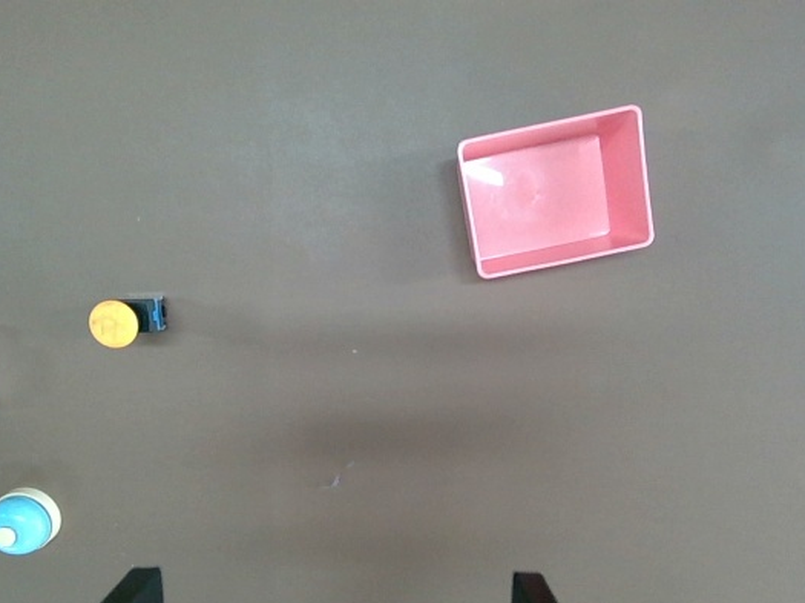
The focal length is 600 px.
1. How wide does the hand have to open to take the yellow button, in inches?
Around 1.6 in
